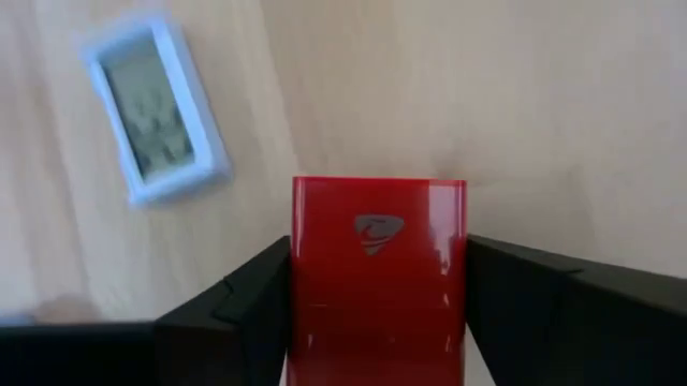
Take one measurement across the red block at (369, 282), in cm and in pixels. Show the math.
Actual size ≈ 4.1 cm
Edge pixels: (292, 281), (463, 284)
Size in pixels = √((463 − 292)² + (284 − 281)²) = 171 px
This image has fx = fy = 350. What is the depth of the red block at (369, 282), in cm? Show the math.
Depth = focal length × actual size / size in pixels = 350 × 4.1 / 171 = 8.4 cm
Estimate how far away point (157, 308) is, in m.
0.14
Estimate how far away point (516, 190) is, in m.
0.12
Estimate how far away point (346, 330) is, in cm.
8.2
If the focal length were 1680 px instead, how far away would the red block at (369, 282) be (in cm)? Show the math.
Depth = focal length × actual size / size in pixels = 1680 × 4.1 / 171 = 40.3 cm
